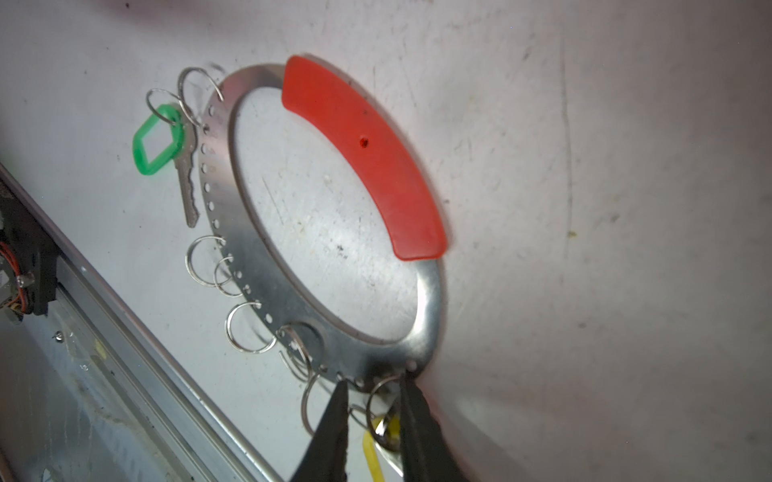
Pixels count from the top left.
<question>After exchanging the positions of the red curved segment and the green tag at <148, 168>, would the camera see the green tag at <148, 168> as the more distant of the two?</question>
<answer>no</answer>
<question>If the green tag at <148, 168> is going to bump into the red curved segment by moving sideways, it has to move which way in the picture, left or right?</question>
<answer>right</answer>
<question>Which side of the green tag at <148, 168> do I put my fingers on to slide it closer to the gripper, right or left, in the camera view?</question>
<answer>left</answer>
